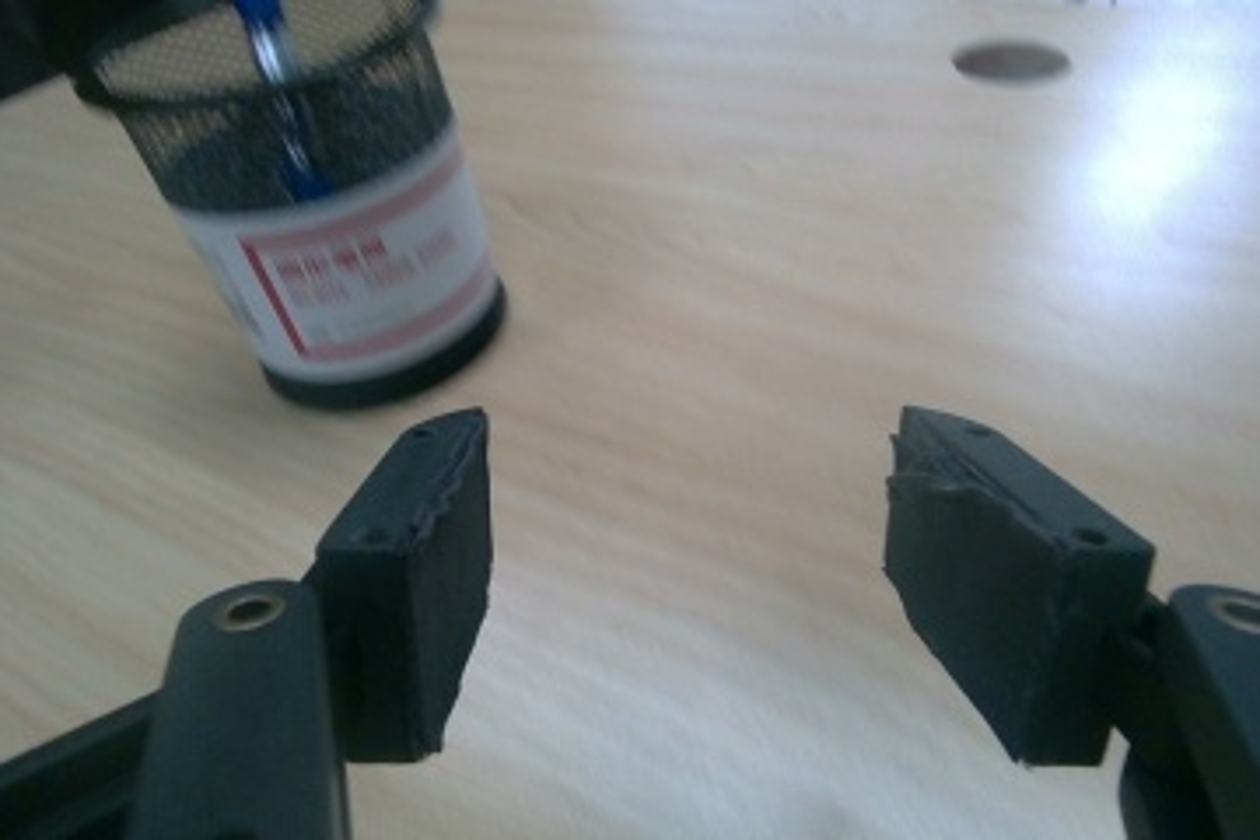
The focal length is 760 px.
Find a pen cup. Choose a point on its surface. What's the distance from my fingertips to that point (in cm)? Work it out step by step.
Where the fingertips would meet: pixel (685, 463), depth ≈ 11.2 cm
Pen cup: pixel (302, 159), depth ≈ 17.8 cm
Ahead = object depth - fingertip depth = 17.8 - 11.2 = 6.6 cm
Right of the fingertips ≈ -8.5 cm
Down from the fingertips ≈ -6.8 cm
Distance = sqrt(ahead^2 + right^2 + down^2) = sqrt(6.6^2 + (-8.5)^2 + (-6.8)^2) = 12.7 cm
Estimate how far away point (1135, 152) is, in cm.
28.5
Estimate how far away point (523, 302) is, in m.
0.26
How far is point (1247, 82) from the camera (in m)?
0.31
